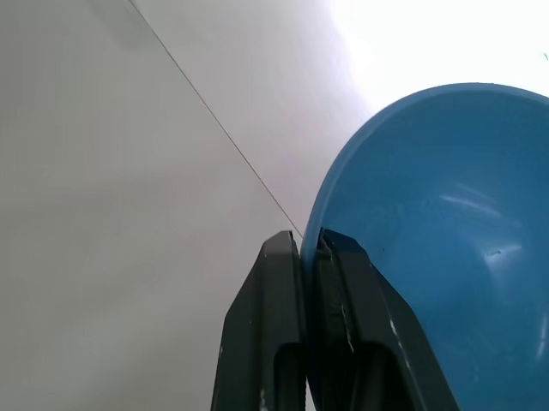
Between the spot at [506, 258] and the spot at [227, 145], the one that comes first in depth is the spot at [506, 258].
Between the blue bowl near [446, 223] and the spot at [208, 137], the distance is 15.1 centimetres.
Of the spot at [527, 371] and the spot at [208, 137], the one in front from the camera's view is the spot at [527, 371].
